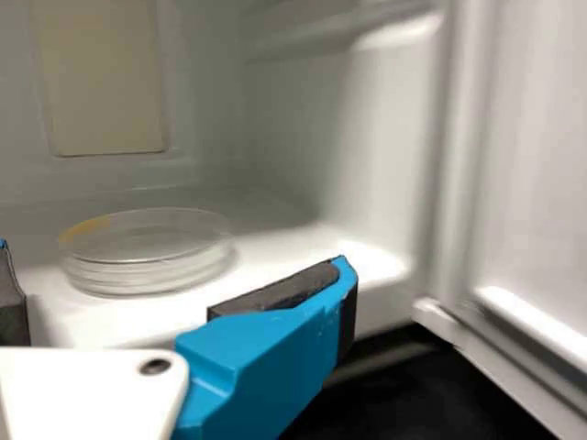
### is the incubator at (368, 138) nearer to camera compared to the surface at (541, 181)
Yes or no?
No.

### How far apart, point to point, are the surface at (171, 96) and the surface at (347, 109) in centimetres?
21.2

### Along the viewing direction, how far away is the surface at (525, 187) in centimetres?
17.6

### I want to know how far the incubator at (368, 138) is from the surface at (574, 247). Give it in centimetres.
13.3

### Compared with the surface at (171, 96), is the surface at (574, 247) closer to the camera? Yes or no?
Yes.

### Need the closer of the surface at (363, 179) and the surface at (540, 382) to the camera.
surface at (540, 382)

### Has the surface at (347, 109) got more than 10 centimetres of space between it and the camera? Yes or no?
Yes.

